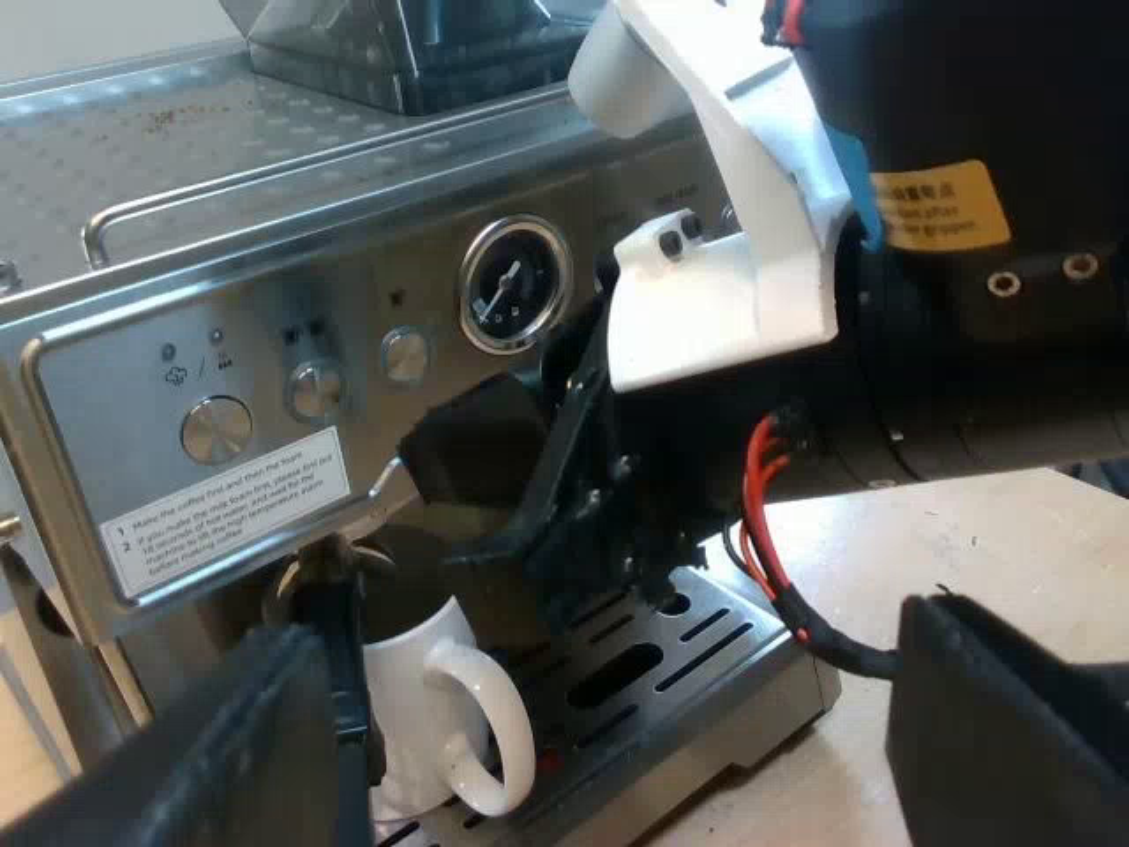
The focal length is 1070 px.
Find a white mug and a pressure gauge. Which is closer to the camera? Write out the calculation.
White mug: pixel (436, 689), depth: about 41.3 cm
Pressure gauge: pixel (515, 274), depth: about 33.9 cm
Compare the depths: 33.9 < 41.3
Closer to the camera: pressure gauge
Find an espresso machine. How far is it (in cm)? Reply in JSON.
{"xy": [256, 228], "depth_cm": 27.6}
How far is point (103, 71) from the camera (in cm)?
44.0
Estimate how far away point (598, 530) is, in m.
0.216
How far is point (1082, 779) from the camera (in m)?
0.080
